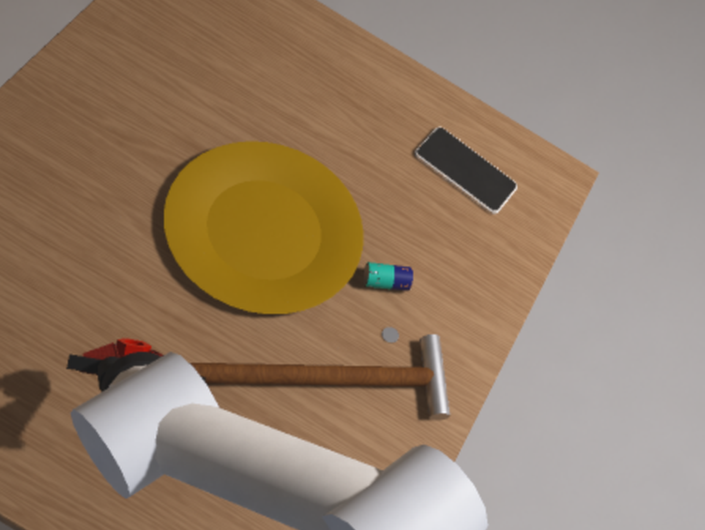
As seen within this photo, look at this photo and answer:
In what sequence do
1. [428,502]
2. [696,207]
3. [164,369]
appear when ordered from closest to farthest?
1. [428,502]
2. [164,369]
3. [696,207]

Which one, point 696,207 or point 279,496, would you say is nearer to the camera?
point 279,496

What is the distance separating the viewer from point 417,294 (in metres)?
1.316

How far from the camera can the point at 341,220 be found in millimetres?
1330

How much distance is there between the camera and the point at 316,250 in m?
1.306

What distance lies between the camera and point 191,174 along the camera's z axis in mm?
1303

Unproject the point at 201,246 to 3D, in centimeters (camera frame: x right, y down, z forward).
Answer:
(-19.6, -2.3, 126.0)

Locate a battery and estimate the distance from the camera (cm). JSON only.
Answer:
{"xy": [388, 276], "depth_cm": 128.2}

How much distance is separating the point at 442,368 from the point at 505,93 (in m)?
1.709

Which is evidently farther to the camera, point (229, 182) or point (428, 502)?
point (229, 182)

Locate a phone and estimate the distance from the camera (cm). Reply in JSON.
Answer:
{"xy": [466, 171], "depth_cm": 143.2}

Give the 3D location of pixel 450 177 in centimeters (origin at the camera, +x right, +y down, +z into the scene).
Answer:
(14.4, -12.8, 141.9)

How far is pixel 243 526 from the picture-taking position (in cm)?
110.5

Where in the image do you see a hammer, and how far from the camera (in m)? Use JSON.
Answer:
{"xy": [344, 376], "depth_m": 1.203}

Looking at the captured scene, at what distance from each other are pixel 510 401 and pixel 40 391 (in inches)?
55.49

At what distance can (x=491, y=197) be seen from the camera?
1419mm

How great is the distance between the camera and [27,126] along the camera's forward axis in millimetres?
1294

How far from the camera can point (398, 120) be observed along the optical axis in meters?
1.457

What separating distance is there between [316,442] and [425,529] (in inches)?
20.11

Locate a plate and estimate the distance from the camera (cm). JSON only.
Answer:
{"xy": [264, 227], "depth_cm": 130.3}

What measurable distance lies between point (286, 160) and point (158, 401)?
64.1 cm
